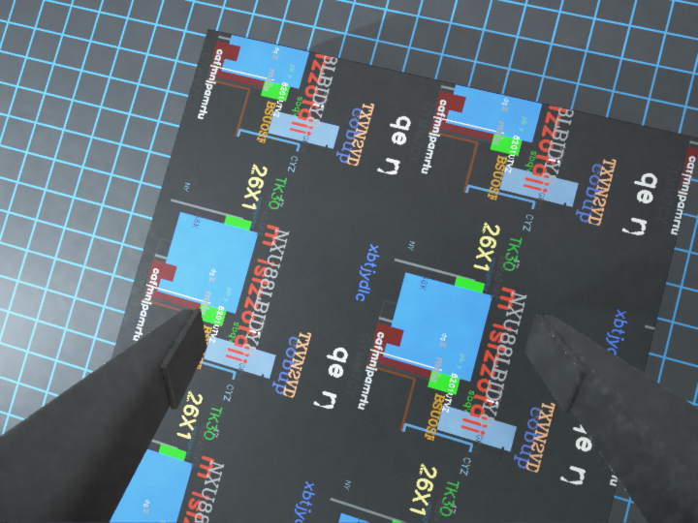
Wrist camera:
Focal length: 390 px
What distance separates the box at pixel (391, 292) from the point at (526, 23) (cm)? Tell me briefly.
The box at pixel (391, 292) and the point at (526, 23) sit about 16.3 cm from each other.
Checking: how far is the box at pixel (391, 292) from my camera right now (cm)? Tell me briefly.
Seen from the camera, the box at pixel (391, 292) lies at a depth of 16.1 cm.
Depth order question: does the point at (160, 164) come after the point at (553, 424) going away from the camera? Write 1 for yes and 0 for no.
1
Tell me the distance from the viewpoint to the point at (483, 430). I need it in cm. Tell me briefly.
The depth of the point at (483, 430) is 15.5 cm.
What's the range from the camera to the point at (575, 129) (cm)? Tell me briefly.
Along the camera's viewing axis, the point at (575, 129) is 15.9 cm out.
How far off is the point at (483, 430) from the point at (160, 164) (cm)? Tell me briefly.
The point at (160, 164) and the point at (483, 430) are 20.8 cm apart.
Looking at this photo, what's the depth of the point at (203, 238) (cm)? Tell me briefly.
From the lens, the point at (203, 238) is about 16.8 cm away.
